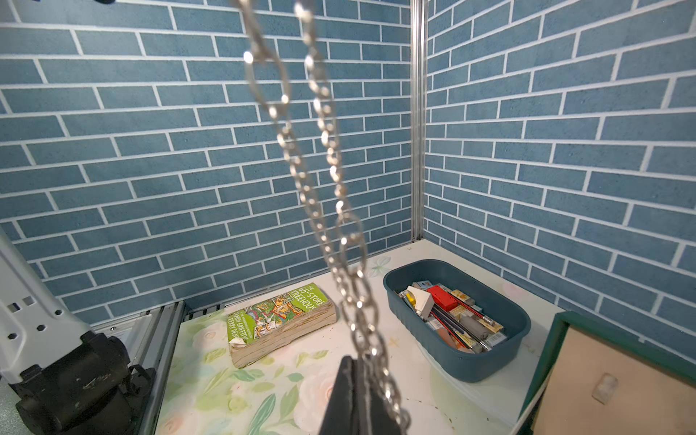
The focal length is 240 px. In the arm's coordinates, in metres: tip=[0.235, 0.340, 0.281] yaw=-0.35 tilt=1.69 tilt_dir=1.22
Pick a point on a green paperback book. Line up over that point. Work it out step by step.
Green paperback book: at (269, 323)
Where the gripper would land: below the picture
Gap right in the picture ≈ -0.179 m
Gap up in the picture ≈ 0.308 m
Picture right, in the arm's axes = (cos(yaw), sin(yaw)) = (cos(-0.35), sin(-0.35)) = (0.939, -0.343)
Picture up, in the arm's axes = (-sin(yaw), cos(yaw)) = (0.343, 0.939)
Move = gap right · picture right + gap up · picture up = -0.179 · (0.939, -0.343) + 0.308 · (0.343, 0.939) = (-0.062, 0.351) m
Goal = tip + move = (0.235, 0.340) + (-0.062, 0.351) = (0.173, 0.691) m
Length of the move = √((-0.062)² + 0.351²) = 0.356 m
Lined up already (within 0.02 m)? 0.356 ≥ 0.02, so no
